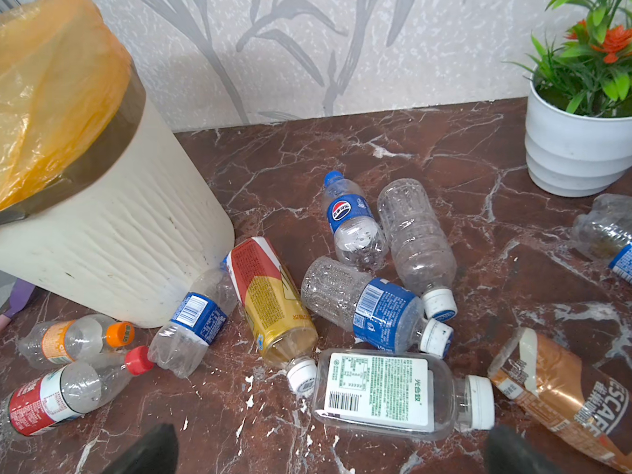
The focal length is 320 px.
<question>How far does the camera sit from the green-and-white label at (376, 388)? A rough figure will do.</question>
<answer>29 cm</answer>
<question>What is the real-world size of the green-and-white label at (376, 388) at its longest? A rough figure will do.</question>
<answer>9 cm</answer>
